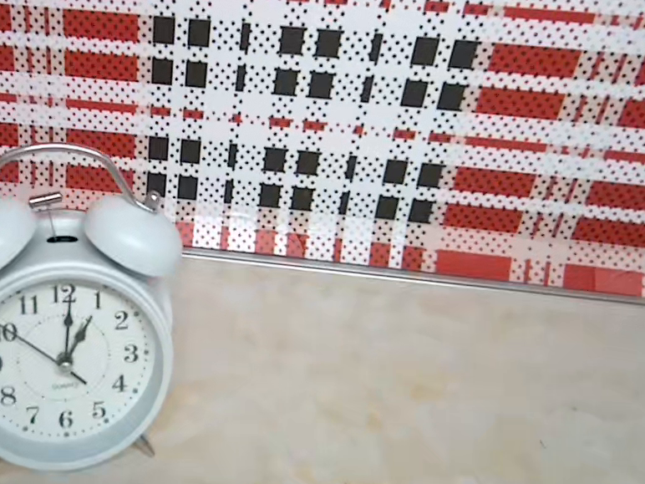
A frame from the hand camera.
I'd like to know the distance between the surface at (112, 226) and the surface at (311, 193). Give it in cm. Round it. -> About 33 cm.
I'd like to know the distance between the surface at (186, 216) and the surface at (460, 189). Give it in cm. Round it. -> About 25 cm.
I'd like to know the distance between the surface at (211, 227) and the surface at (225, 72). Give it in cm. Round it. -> About 14 cm.
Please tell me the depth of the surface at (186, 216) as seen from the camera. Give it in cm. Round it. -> About 54 cm.
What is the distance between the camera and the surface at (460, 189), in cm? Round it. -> About 57 cm.
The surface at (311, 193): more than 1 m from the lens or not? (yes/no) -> No.
